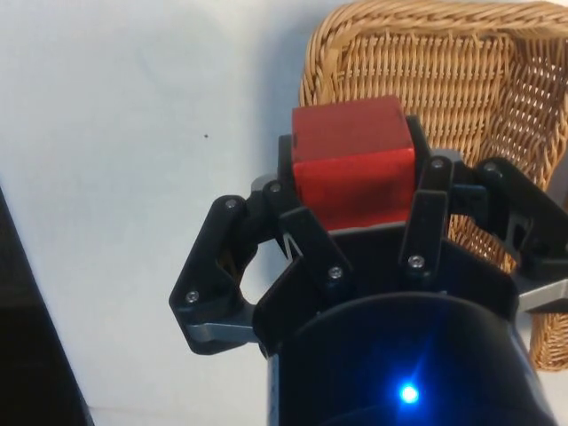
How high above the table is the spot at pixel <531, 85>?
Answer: 2.6 centimeters.
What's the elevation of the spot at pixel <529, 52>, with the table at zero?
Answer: 2.1 centimeters.
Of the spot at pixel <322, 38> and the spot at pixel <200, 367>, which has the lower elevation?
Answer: The spot at pixel <200, 367>.
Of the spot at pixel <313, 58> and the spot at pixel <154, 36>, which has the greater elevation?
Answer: The spot at pixel <313, 58>.
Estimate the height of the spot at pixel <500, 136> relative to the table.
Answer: 2.0 centimeters.
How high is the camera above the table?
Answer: 38.3 centimeters.
